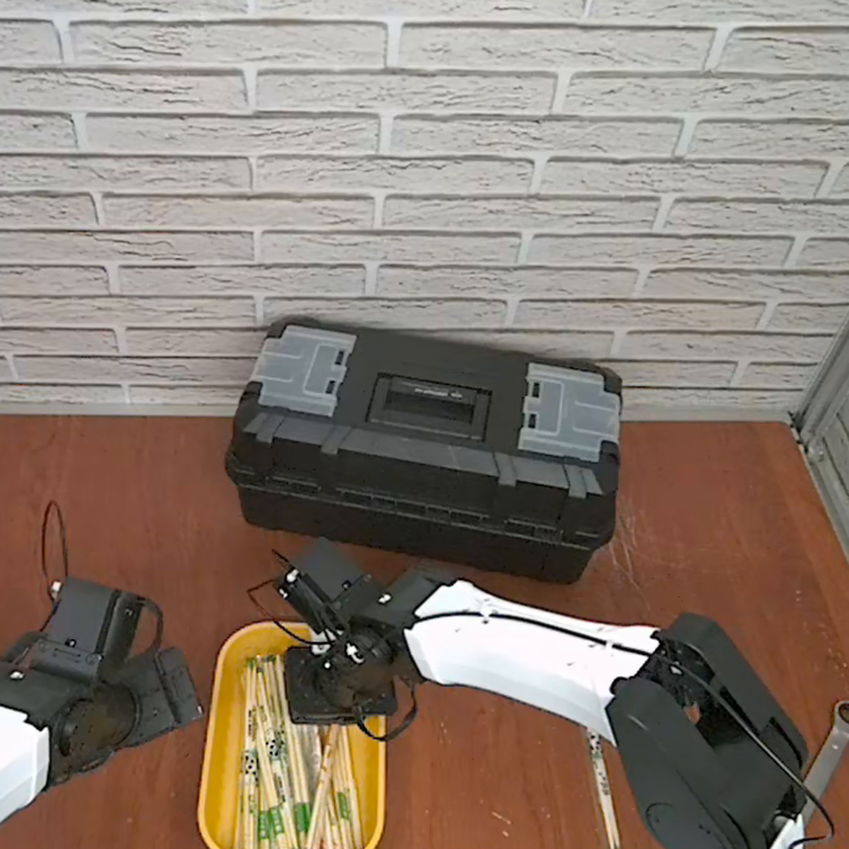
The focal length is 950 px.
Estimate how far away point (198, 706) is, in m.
0.802
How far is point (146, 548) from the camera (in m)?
1.095
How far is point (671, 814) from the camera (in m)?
0.546
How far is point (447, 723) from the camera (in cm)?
96.4
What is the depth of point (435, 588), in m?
0.701
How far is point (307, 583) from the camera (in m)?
0.775
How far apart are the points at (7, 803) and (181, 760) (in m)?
0.374
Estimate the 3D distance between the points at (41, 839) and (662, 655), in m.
0.599
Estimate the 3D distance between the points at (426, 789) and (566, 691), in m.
0.371
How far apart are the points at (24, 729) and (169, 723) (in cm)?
21.6
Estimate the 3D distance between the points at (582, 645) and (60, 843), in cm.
54.5
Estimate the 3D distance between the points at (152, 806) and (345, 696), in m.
0.236
